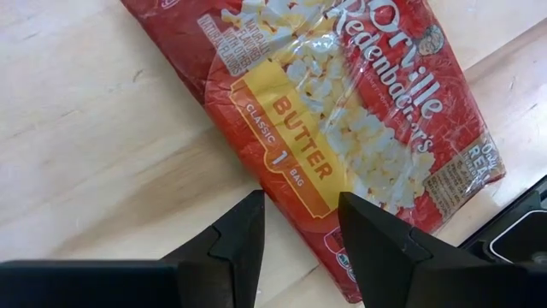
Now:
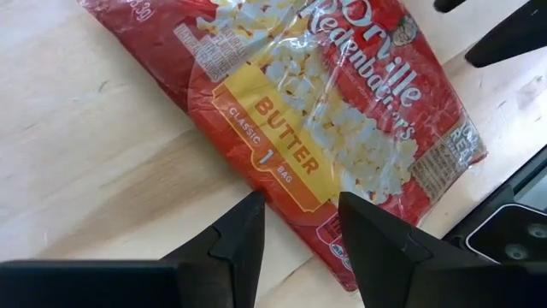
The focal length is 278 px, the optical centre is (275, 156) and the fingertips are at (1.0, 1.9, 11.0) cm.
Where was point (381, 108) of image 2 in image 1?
[400, 118]
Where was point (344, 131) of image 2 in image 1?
[361, 138]
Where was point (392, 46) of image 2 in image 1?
[417, 55]
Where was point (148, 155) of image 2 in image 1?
[175, 148]
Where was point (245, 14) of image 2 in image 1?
[271, 9]
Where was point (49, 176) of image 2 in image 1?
[82, 164]
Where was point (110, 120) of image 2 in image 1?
[141, 110]
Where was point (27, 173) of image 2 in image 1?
[61, 159]
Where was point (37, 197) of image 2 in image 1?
[69, 184]
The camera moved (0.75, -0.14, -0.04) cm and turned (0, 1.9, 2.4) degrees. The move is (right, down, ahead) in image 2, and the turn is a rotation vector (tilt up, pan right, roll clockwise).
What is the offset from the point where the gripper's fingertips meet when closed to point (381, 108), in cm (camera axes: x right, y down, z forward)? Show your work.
In image 1: (400, 118)
Lens distortion: small
With the camera's turn undone = (400, 118) rotated by (0, -1.9, -2.4) degrees = (387, 114)
Parallax in x = 387 − 381 = 6 px, too small to triangulate
Depth ≈ 12.2 cm
Right of the camera = (x − centre x) × depth ÷ focal length = (381 − 275) × 12.2 ÷ 278 = 4.7 cm
Down from the camera = (y − centre y) × depth ÷ focal length = (108 − 156) × 12.2 ÷ 278 = -2.1 cm
Offset = (right, down, depth) − fingertips = (4.7, -2.1, 12.2) − (1.0, 1.9, 11.0) = (3.7, -4.0, 1.2) cm
Between the fingers? no
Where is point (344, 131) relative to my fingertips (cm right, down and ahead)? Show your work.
In image 1: (361, 138)
Lens distortion: small
With the camera's turn undone = (361, 138) rotated by (0, -1.9, -2.4) degrees = (350, 135)
Parallax in x = 350 − 344 = 6 px, too small to triangulate
Depth ≈ 11.8 cm
Right of the camera = (x − centre x) × depth ÷ focal length = (344 − 275) × 11.8 ÷ 278 = 2.9 cm
Down from the camera = (y − centre y) × depth ÷ focal length = (131 − 156) × 11.8 ÷ 278 = -1.1 cm
Offset = (right, down, depth) − fingertips = (2.9, -1.1, 11.8) − (1.0, 1.9, 11.0) = (1.9, -3.0, 0.8) cm
Between the fingers? no
